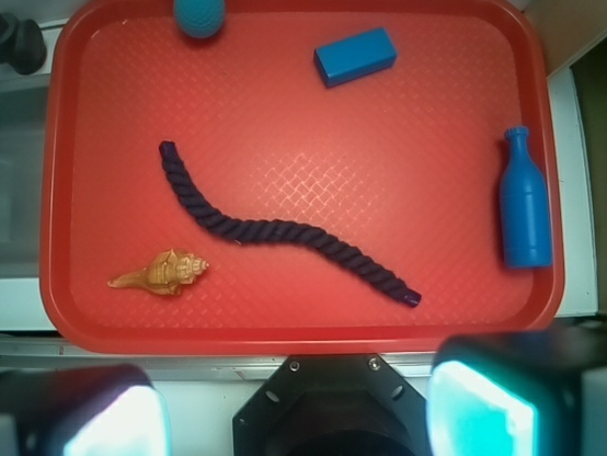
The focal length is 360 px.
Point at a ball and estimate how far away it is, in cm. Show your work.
Pixel: (198, 12)
Edge pixels: (174, 16), (225, 16)
Apparent span = 225 - 174 = 51 px
Real span ≈ 4.1 cm
Distance = focal length × real span / apparent span = 360 × 4.1 / 51 = 28.9 cm
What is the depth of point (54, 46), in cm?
30.9
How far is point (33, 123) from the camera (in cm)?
31.2
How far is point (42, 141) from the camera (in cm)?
31.1
